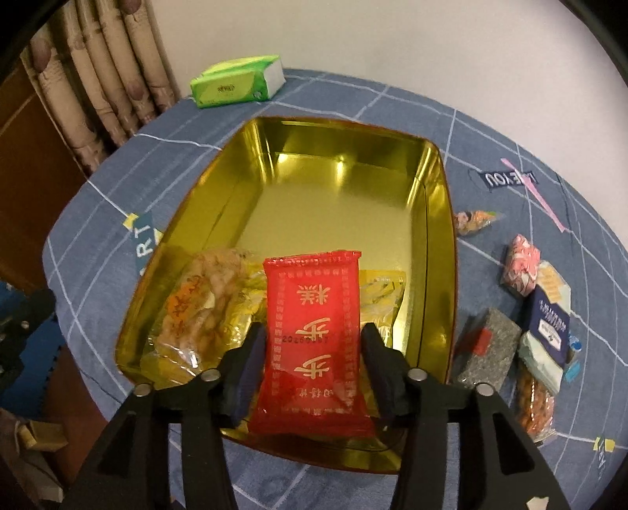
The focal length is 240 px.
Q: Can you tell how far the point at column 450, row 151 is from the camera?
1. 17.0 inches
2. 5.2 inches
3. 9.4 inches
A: 3. 9.4 inches
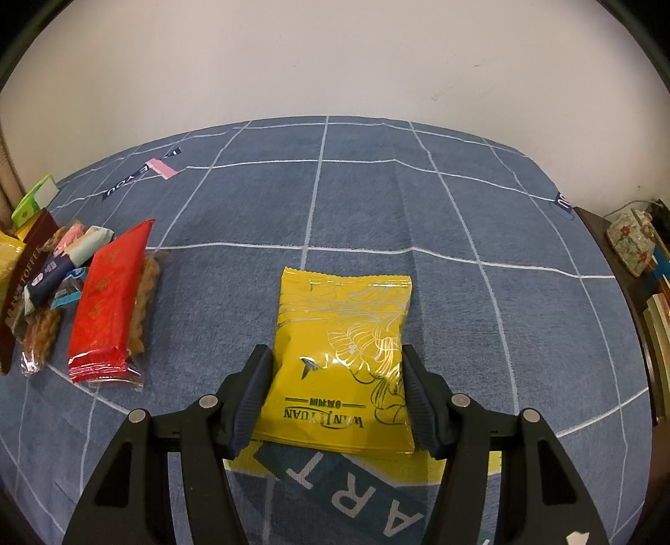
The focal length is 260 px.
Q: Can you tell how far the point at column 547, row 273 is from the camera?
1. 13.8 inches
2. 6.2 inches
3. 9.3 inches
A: 2. 6.2 inches
